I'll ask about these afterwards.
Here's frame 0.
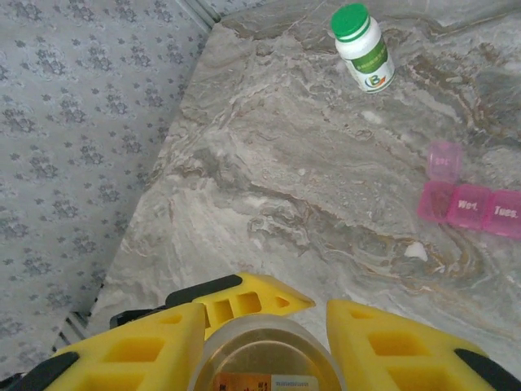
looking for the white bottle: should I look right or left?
Right.

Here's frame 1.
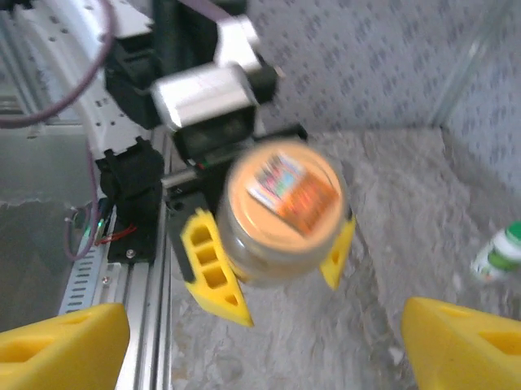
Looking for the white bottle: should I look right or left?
Right.

